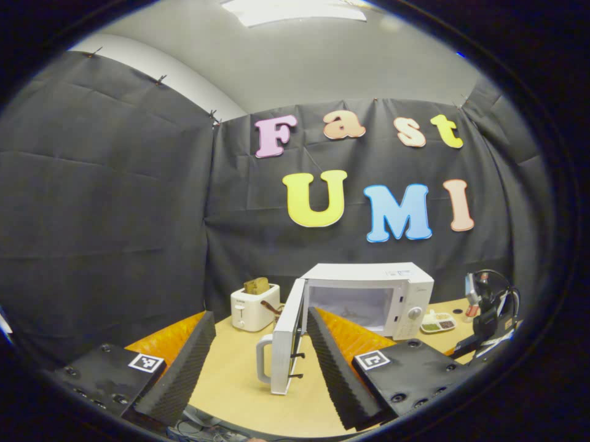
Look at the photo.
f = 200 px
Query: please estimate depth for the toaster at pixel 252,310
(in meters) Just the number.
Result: 0.626
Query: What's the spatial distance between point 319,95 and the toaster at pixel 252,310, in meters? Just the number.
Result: 3.006
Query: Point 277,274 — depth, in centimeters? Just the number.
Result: 100.6
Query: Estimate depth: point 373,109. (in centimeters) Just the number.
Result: 103.1
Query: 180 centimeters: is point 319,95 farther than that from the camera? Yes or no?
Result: Yes
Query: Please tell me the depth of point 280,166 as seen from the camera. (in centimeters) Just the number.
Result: 111.5
